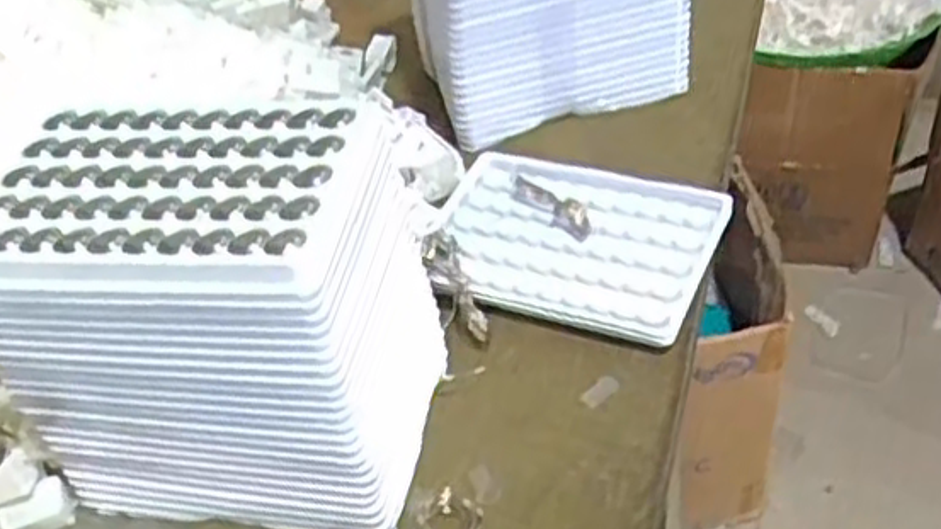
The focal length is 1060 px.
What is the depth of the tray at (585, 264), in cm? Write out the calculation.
Opposite edges: (440, 209), (704, 275)
Real span ~ 12.7 cm
Apparent span = sqrt((704 - 440)**2 + (275 - 209)**2) = 272 px
Depth = focal length * real span / apparent span = 1060 * 12.7 / 272 = 49.5 cm
